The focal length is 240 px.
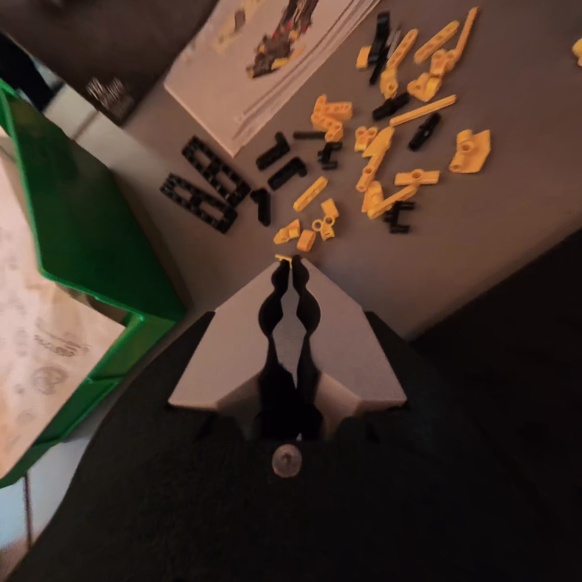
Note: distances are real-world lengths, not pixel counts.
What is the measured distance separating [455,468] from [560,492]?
83 millimetres

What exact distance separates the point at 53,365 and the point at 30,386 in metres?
0.021

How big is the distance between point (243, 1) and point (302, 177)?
0.258 m

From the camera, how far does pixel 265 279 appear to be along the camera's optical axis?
4.61 inches

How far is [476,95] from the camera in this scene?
15.7 cm

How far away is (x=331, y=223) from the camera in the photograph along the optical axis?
0.165 meters

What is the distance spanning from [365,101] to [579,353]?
203mm

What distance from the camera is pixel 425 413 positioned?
6.2 centimetres

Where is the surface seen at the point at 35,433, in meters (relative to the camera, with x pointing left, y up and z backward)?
(0.172, -0.096, -0.164)

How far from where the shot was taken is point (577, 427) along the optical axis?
0.302 feet

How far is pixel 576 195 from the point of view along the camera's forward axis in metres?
0.125

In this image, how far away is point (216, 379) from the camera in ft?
0.230

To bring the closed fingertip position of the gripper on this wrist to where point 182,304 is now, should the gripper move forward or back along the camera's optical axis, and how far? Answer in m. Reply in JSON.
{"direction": "forward", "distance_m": 0.061}

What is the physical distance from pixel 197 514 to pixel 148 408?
0.030 m

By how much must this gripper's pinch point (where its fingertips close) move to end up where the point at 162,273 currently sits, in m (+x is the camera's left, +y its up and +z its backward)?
(0.117, 0.001, -0.068)

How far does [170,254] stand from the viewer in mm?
235

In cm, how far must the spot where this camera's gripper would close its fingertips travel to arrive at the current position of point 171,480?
12.0

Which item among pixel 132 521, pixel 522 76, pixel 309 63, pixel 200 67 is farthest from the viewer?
pixel 200 67

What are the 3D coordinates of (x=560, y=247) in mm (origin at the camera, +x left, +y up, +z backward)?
(-126, 20, -115)

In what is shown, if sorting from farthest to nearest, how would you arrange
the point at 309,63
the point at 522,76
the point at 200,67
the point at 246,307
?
the point at 200,67 → the point at 309,63 → the point at 522,76 → the point at 246,307

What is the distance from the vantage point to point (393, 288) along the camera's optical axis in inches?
5.89

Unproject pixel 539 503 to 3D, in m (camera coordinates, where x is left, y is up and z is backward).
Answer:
(-0.093, -0.080, -0.092)

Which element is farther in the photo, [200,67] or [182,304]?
[200,67]

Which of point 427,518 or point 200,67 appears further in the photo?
point 200,67

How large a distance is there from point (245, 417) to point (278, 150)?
20.1cm

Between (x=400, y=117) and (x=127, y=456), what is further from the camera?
(x=400, y=117)

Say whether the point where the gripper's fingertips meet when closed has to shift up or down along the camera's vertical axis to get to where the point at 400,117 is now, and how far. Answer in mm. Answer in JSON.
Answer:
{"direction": "up", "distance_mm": 106}
